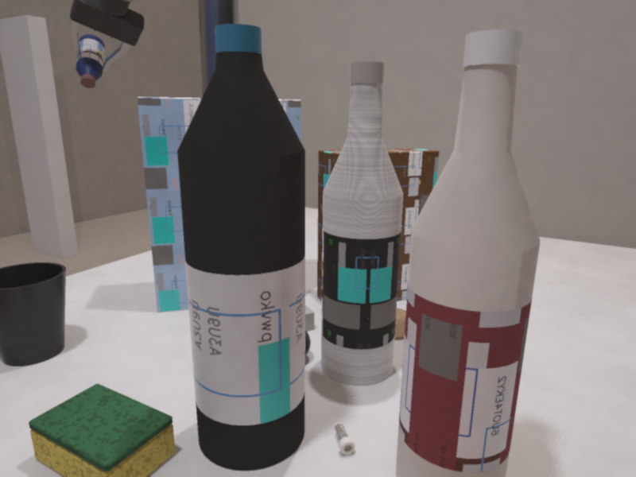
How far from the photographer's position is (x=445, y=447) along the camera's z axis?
0.927 feet

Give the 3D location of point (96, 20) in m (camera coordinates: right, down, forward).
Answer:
(-0.454, -0.447, 0.920)

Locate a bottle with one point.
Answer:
(470,285)

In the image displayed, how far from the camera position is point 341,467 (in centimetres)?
34.0

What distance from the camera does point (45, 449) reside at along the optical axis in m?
0.331

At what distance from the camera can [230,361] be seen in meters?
0.311

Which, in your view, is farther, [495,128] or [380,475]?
[380,475]

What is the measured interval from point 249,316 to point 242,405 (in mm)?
69

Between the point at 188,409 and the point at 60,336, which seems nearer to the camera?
the point at 188,409

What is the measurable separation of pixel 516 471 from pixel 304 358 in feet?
0.589

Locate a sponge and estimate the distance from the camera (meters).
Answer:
(102,436), 0.321 meters

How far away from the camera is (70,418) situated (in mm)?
339

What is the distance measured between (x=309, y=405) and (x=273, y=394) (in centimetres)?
10.0

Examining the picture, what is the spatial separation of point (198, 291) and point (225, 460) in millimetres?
133

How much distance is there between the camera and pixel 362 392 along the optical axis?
1.415 ft

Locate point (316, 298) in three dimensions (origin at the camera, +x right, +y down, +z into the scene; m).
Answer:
(-0.003, 0.087, 0.650)

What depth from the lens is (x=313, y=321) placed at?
55.2cm

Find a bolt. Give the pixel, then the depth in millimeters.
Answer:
(344, 441), 349 millimeters

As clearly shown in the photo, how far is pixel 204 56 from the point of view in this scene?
78.4cm

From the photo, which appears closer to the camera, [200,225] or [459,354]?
[459,354]
